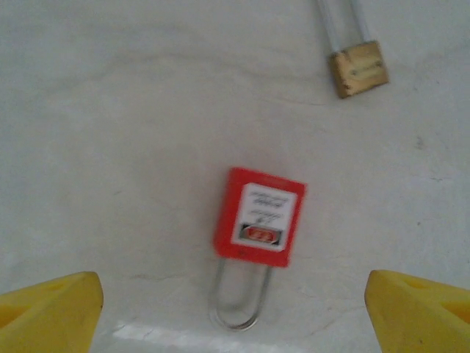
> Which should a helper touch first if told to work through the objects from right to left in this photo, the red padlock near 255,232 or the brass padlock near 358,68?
the brass padlock
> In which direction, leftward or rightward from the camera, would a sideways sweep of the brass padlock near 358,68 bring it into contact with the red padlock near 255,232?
leftward
